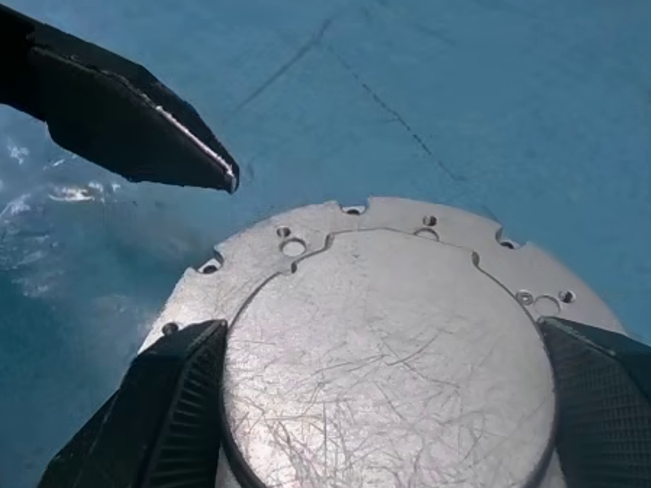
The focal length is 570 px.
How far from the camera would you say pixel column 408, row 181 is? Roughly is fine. It's roughly 19 centimeters from the lens.
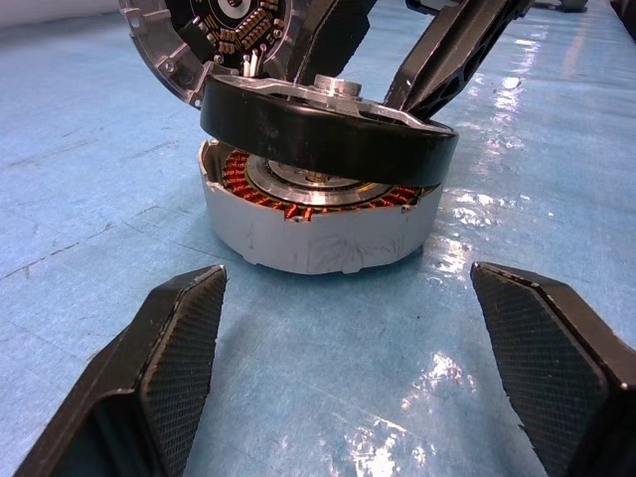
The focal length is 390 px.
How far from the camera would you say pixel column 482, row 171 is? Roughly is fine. It's roughly 20 centimeters from the lens.
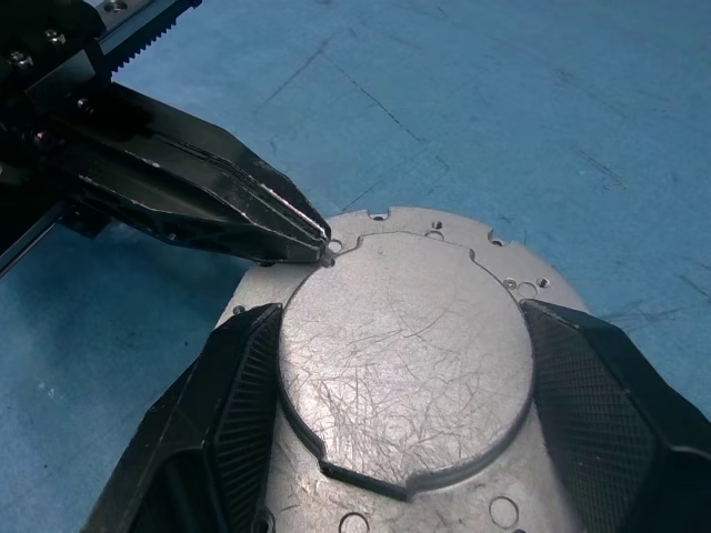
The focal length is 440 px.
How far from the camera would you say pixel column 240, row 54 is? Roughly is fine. It's roughly 25 centimeters from the lens.
